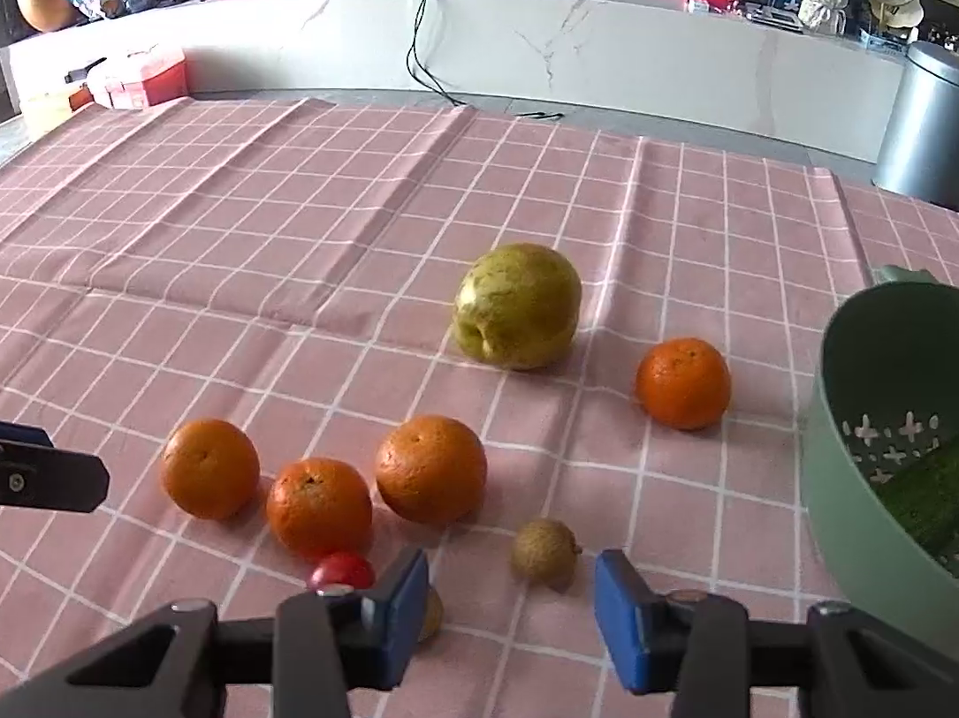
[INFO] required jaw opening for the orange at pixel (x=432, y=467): 1.8 in.
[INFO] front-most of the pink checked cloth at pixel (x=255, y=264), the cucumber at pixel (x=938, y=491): The cucumber.
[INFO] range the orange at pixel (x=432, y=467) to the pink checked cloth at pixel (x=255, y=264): 9.4 in.
